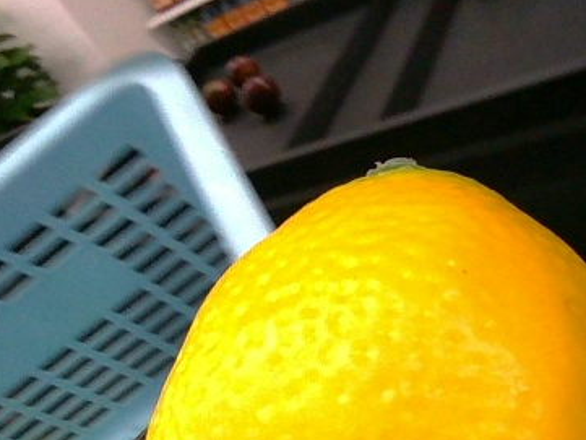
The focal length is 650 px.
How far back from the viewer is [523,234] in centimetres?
6.8

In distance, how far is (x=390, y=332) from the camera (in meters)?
0.060

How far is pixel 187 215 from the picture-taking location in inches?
14.67

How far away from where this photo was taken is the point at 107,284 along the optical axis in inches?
14.99

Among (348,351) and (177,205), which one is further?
(177,205)

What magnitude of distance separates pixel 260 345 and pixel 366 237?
0.052ft

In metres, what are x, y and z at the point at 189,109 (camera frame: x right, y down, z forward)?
(-0.045, -0.048, 0.295)

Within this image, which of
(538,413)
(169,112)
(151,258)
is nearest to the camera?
(538,413)

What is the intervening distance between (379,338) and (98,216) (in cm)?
31.7

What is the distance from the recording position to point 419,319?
6.0 cm

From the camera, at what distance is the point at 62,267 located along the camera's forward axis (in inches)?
14.25

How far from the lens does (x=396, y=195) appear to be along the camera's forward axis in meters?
0.075

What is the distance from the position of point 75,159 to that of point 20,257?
0.207 ft

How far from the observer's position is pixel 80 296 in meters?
0.379

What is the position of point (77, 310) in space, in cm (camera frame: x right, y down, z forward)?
(-12.4, 5.3, 38.3)

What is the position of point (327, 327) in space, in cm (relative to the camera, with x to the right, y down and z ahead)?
(0.3, 1.0, 6.2)

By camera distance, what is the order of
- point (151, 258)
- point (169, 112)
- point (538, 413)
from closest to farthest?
point (538, 413) < point (169, 112) < point (151, 258)

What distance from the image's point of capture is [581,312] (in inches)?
2.43

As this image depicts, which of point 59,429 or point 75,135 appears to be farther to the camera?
point 59,429

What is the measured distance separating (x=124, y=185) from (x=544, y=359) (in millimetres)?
311

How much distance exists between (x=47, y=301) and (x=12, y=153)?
0.291ft

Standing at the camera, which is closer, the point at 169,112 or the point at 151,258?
the point at 169,112

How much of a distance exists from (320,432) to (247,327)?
0.047 feet
